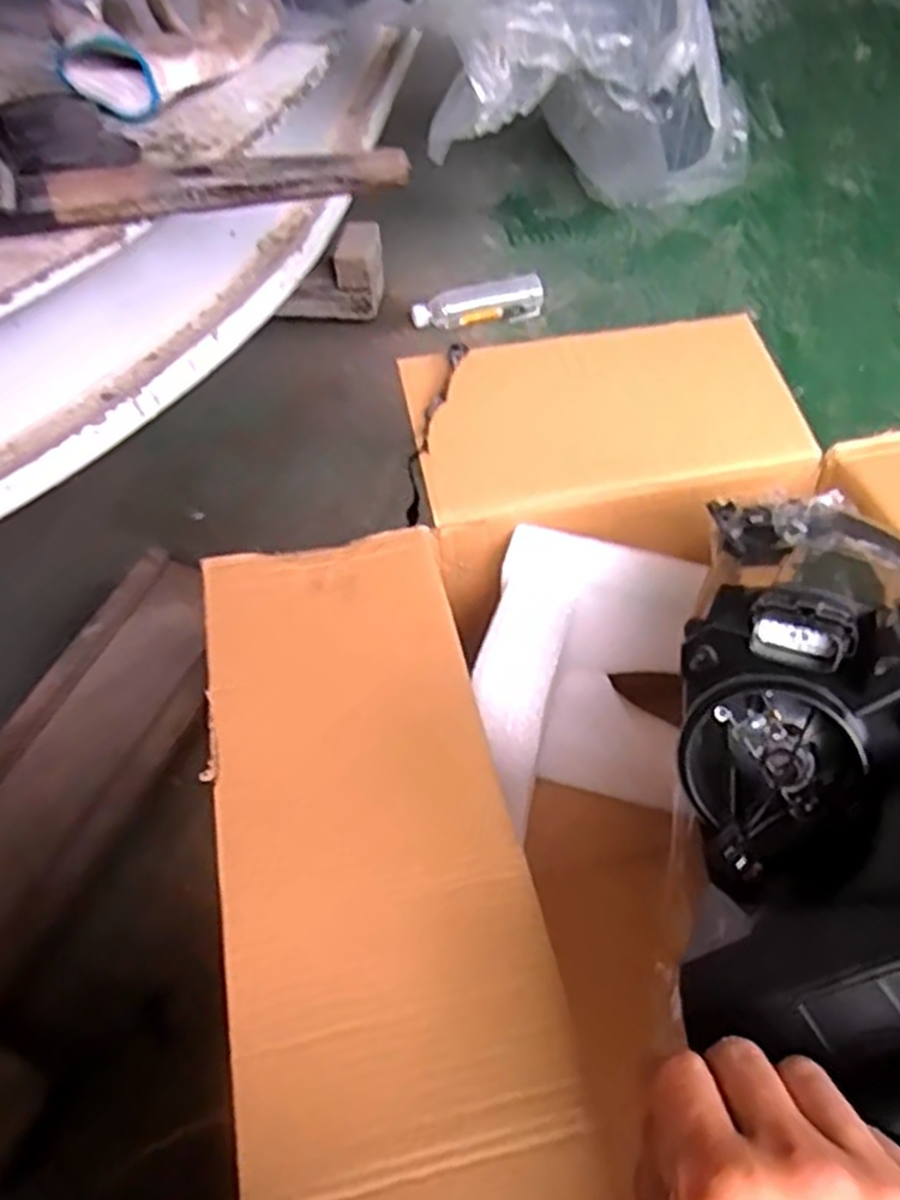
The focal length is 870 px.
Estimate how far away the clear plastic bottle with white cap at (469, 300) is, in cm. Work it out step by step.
Endpoints: (410, 319), (544, 293)
Real span ~ 21.4 cm
Span in the image = sqrt((544 - 410)**2 + (319 - 293)**2) = 136 px
Distance from the camera = focal length * real span / span in the image = 870 * 21.4 / 136 = 136.9 cm
